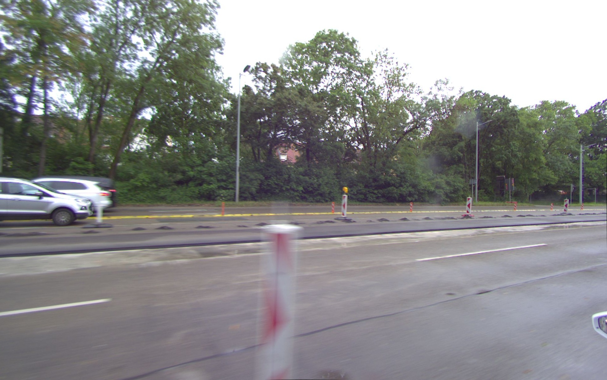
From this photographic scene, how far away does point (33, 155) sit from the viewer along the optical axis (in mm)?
19548

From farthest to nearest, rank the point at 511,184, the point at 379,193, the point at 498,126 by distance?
the point at 511,184, the point at 498,126, the point at 379,193

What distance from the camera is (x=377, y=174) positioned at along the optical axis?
31.5 metres

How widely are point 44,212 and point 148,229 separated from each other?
173 inches

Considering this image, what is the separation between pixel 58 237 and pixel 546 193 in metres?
90.3

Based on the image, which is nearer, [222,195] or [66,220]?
[66,220]

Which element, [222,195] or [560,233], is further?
[222,195]

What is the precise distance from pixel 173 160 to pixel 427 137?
92.0ft

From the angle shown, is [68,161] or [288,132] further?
[288,132]

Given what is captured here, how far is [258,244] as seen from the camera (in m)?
8.31

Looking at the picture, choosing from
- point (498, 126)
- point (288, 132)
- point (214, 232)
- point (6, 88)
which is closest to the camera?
point (214, 232)

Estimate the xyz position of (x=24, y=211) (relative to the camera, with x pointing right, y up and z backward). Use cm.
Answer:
(-1021, -68, -1131)

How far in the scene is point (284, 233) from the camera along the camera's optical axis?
33.2ft

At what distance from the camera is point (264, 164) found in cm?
2651

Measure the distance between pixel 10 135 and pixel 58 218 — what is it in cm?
1848

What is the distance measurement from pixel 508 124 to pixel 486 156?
9.28 metres

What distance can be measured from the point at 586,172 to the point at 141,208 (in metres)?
78.6

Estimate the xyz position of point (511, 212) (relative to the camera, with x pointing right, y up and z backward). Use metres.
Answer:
(16.41, -1.50, -24.83)

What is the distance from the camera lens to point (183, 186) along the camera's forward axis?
2355 centimetres

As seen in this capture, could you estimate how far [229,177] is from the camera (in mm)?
24484

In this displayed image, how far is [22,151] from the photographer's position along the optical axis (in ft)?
64.0

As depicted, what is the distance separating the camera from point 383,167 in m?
31.8

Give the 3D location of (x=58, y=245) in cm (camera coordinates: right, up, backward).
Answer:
(-576, -119, -726)
